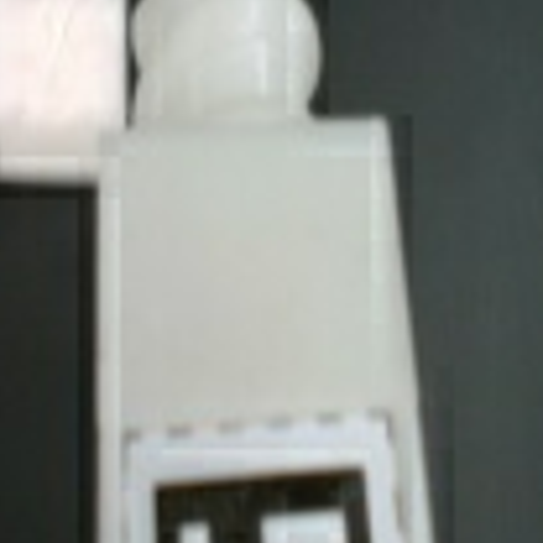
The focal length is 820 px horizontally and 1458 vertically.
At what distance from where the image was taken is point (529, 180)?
238 mm

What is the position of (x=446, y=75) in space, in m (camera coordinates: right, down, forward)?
(0.049, -0.031, 0.234)

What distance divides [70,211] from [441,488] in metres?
0.11

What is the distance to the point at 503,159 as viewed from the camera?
23.6cm

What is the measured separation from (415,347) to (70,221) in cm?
9.3

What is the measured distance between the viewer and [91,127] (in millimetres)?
181

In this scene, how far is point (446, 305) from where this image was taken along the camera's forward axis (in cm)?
22.9

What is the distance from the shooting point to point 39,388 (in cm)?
20.1

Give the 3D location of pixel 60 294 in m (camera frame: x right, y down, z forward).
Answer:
(-0.053, 0.003, 0.204)

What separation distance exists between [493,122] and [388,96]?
31mm

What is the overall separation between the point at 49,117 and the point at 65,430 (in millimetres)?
47

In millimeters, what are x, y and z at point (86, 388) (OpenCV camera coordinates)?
(-46, 17, 204)

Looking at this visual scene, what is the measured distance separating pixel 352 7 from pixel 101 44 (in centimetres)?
7.7

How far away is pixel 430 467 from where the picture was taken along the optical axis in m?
0.22

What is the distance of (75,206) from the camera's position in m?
0.21

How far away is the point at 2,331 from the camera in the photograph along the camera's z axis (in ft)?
0.66

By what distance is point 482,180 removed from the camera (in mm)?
234
